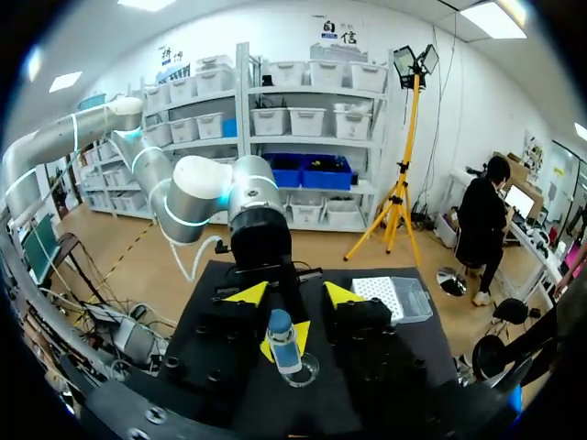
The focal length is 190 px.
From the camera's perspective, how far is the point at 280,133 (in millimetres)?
1504

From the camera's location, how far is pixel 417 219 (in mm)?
2136

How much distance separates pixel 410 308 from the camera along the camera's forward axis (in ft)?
1.273

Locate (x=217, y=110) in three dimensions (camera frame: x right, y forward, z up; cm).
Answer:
(-86.2, 175.7, 113.2)

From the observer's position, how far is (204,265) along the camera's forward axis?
1.522 meters

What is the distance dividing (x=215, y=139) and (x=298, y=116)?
0.757 metres

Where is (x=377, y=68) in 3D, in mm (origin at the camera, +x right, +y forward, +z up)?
(612, 1069, 1119)

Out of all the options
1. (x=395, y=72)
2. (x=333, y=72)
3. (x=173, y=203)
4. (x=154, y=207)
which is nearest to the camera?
(x=173, y=203)

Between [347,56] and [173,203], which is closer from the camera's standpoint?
[173,203]

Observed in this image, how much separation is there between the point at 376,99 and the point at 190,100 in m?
1.688

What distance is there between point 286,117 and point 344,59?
3.097 ft

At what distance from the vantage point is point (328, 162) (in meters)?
1.847

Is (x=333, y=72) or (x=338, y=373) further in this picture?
(x=333, y=72)

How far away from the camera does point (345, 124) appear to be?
1.350 m

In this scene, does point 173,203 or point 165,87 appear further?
point 165,87

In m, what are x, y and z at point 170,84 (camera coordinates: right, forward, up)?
(-1.224, 1.242, 1.253)

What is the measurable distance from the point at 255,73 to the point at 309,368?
2057 mm

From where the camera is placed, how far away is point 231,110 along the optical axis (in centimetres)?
175.6

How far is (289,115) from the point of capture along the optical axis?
1495 millimetres

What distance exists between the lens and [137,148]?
0.331m

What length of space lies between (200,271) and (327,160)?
1587 millimetres

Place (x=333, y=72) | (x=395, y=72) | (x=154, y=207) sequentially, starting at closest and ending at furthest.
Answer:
1. (x=154, y=207)
2. (x=333, y=72)
3. (x=395, y=72)

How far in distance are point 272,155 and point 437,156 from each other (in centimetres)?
197.7
